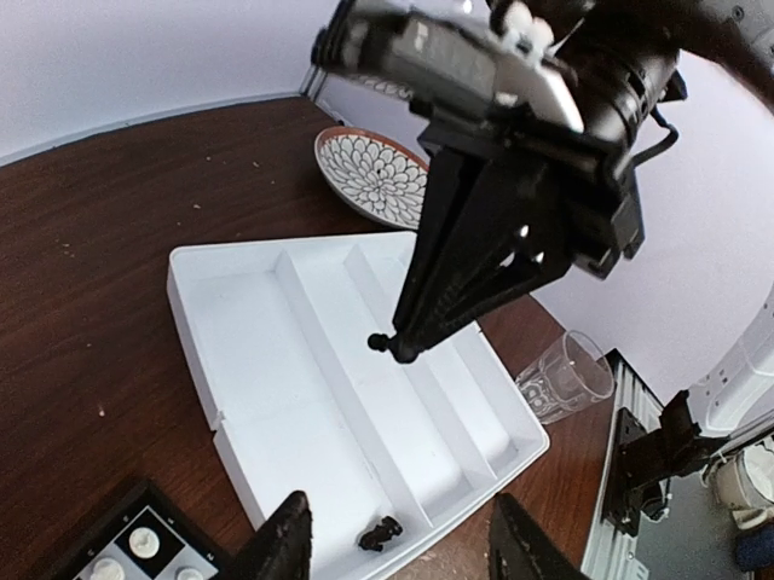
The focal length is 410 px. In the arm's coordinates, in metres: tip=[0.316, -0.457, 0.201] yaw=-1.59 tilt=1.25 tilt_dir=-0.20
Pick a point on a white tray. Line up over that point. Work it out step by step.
White tray: at (316, 413)
Going straight down, the gripper lands at: (259, 567)
Error right in the picture ≈ 0.024 m
Error up in the picture ≈ 0.123 m
Picture right, in the arm's axes = (cos(yaw), sin(yaw)) = (cos(-1.59), sin(-1.59)) = (-0.019, -1.000)
Picture up, in the arm's axes = (-sin(yaw), cos(yaw)) = (1.000, -0.019)
Move = error right × picture right + error up × picture up = 0.024 × (-0.019, -1.000) + 0.123 × (1.000, -0.019) = (0.123, -0.026) m
Goal = tip + move = (0.316, -0.457) + (0.123, -0.026) = (0.439, -0.483) m
Length of the move = √(0.123² + (-0.026)²) = 0.126 m
Lined up to begin with (within 0.02 m)? 0.126 ≥ 0.02, so no
